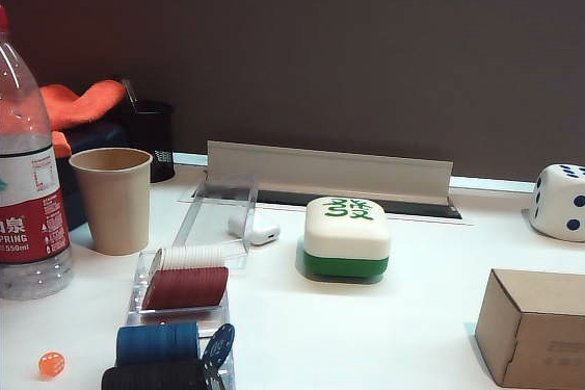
| the paper cup near [112, 199] length estimate | 11 centimeters |
| point-to-point distance the box near [579, 328]–the paper cup near [112, 199] | 42 centimeters |
| farther from camera (the paper cup near [112, 199] vs the box near [579, 328]) | the paper cup |
